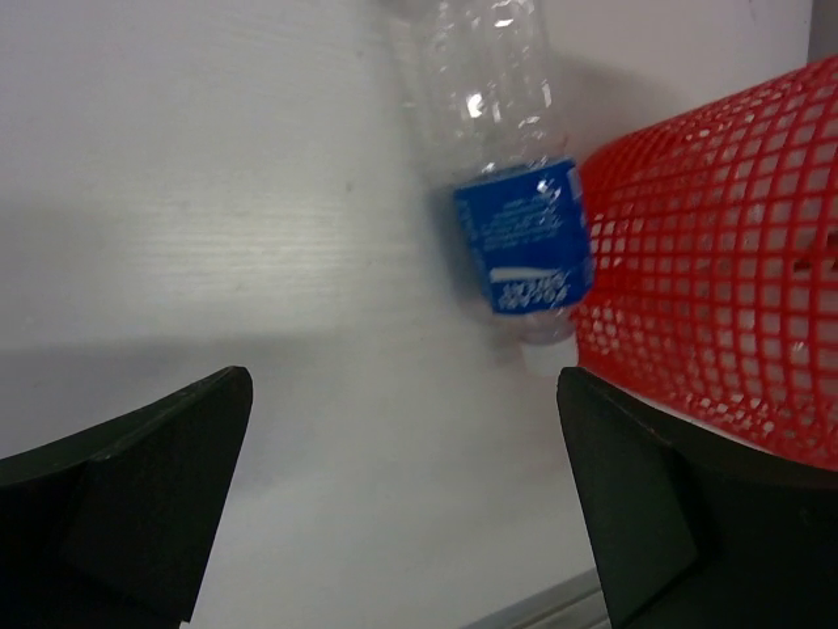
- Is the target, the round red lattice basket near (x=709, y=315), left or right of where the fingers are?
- Going by the photo, right.
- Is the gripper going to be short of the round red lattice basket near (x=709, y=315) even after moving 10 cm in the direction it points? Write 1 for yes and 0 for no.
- 0
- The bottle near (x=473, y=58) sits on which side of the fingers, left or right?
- Should be right.
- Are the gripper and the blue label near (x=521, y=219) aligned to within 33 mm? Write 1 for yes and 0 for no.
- 0
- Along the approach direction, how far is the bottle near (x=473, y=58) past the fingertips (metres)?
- 0.206 m.
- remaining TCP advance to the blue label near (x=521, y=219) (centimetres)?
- 10.8 cm from the fingertips.
